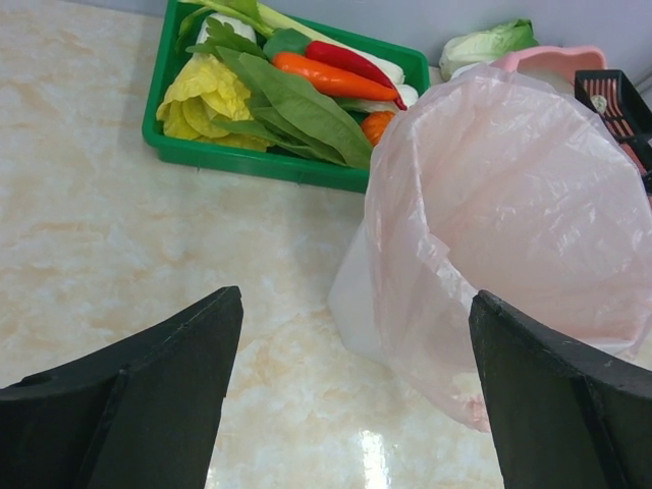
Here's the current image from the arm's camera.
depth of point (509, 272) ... 404 millimetres.
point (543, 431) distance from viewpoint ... 88 millimetres.
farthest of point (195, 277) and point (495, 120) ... Point (195, 277).
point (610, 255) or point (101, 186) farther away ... Point (101, 186).
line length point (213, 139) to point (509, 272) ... 373 millimetres.
